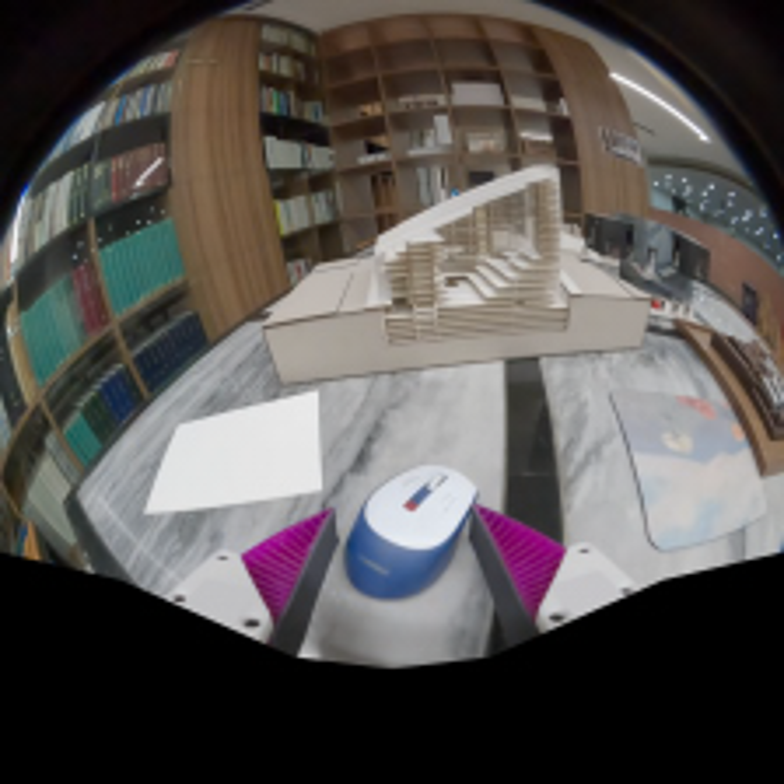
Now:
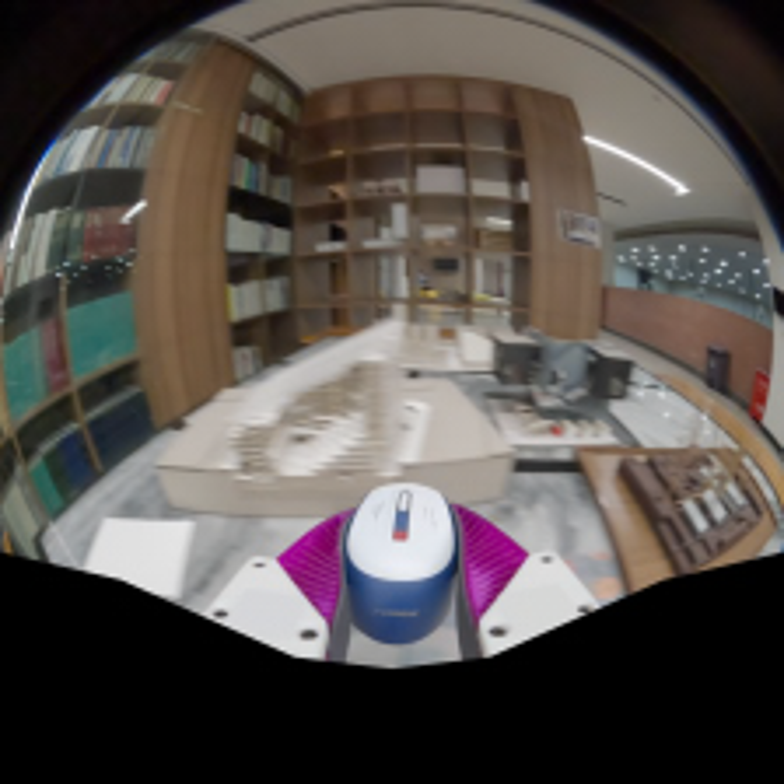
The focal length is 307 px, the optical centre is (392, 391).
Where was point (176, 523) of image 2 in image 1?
[296, 397]
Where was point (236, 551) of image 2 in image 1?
[395, 410]
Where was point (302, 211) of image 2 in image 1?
[337, 129]
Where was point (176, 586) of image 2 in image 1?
[315, 475]
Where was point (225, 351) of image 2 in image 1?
[279, 263]
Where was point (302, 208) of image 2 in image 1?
[337, 126]
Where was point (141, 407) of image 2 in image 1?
[194, 328]
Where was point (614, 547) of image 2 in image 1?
[730, 400]
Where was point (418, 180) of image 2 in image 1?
[454, 94]
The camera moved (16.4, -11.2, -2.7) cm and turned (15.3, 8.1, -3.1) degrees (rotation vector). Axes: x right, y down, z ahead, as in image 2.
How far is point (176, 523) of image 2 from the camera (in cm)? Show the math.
Match in image 1: (296, 397)
Lens distortion: too large to triangulate
Depth: about 34.9 cm
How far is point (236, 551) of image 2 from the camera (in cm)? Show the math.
Match in image 1: (395, 410)
Lens distortion: too large to triangulate
Depth: about 32.7 cm
